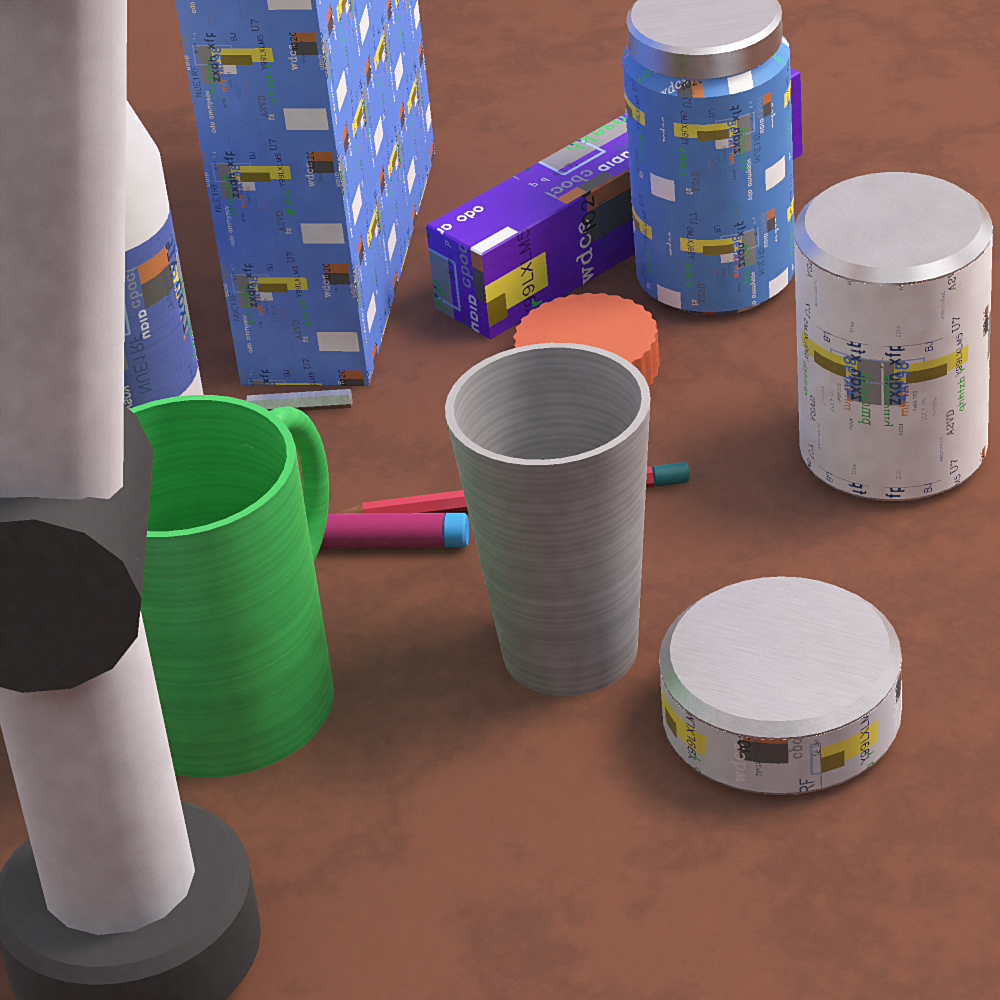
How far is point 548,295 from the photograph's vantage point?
1271 mm

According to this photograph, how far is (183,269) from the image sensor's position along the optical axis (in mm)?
1322

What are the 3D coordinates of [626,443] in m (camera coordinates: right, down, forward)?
(0.043, -0.019, 1.007)

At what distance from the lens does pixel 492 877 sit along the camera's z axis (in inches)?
39.63

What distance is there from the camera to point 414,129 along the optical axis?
132.9cm

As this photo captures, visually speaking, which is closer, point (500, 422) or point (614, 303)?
point (500, 422)

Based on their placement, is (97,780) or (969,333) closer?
(97,780)

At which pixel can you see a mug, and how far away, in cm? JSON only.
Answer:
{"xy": [235, 581], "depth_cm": 100.7}

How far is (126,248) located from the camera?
1.124 meters

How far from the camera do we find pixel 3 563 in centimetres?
84.3

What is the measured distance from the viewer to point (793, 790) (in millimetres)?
1019

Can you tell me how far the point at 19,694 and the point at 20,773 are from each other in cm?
3.9

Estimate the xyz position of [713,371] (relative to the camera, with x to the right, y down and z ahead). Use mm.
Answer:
(89, -54, 1227)

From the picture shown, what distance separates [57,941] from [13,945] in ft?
0.050

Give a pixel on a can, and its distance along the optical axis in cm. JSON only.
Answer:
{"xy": [781, 685], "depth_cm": 101.9}

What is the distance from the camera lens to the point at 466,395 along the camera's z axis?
1.041 metres

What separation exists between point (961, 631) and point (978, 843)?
11.0cm

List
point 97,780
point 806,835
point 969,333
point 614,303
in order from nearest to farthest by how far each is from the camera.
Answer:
point 97,780, point 806,835, point 969,333, point 614,303

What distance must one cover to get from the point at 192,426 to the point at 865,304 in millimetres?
252
